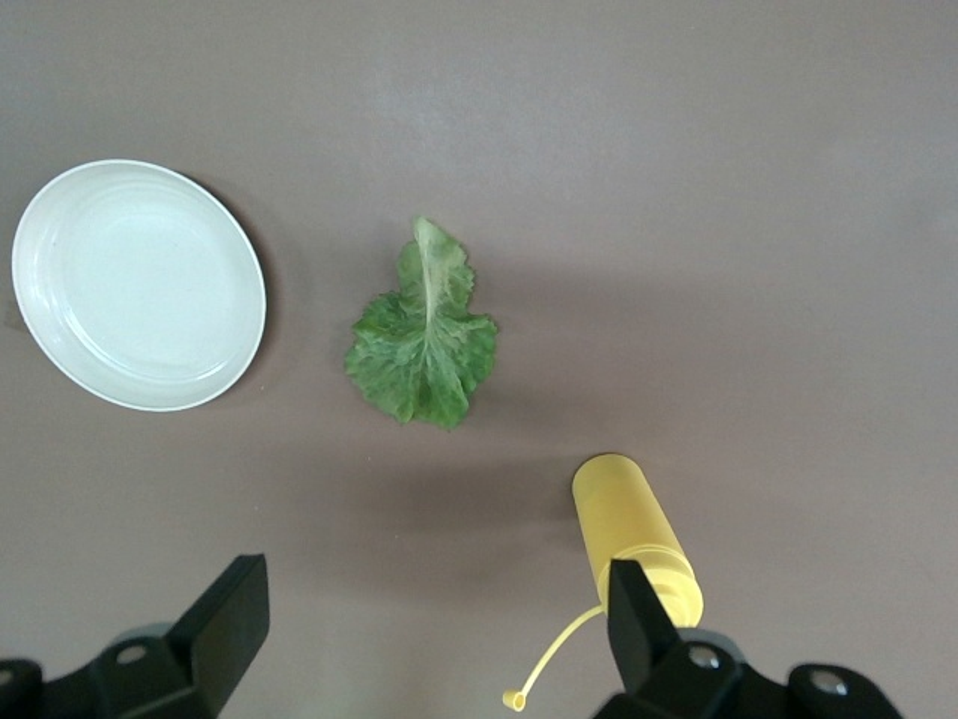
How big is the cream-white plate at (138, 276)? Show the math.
Real size: about 19.9 cm
Edges: (43, 189), (235, 381)
Size in the image = sqrt((235 - 43)^2 + (381 - 189)^2) = 272 px
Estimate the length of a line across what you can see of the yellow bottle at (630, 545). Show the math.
Real size: about 5.9 cm
Edges: (590, 559), (672, 532)
Size in the image = sqrt((672 - 590)^2 + (559 - 532)^2) = 86 px
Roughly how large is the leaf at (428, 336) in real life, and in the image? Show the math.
Real size: about 14.1 cm
Edges: (384, 412), (469, 267)
Size in the image = sqrt((469 - 384)^2 + (412 - 267)^2) = 168 px
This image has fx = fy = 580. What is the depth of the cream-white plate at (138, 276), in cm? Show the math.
Distance from the camera = focal length * real size / size in the image = 580 * 19.9 / 272 = 42.4 cm
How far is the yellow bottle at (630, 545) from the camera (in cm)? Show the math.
Distance from the camera = focal length * real size / size in the image = 580 * 5.9 / 86 = 39.8 cm
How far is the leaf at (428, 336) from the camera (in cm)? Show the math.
Distance from the camera = focal length * real size / size in the image = 580 * 14.1 / 168 = 48.7 cm
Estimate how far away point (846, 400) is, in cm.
49.3
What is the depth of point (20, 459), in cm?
52.0
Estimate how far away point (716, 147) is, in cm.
43.7
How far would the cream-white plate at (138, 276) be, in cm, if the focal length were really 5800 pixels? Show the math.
Distance from the camera = focal length * real size / size in the image = 5800 * 19.9 / 272 = 424.3 cm
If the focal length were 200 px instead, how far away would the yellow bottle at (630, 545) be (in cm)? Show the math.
Distance from the camera = focal length * real size / size in the image = 200 * 5.9 / 86 = 13.7 cm
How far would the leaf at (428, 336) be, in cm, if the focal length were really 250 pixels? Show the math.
Distance from the camera = focal length * real size / size in the image = 250 * 14.1 / 168 = 21.0 cm
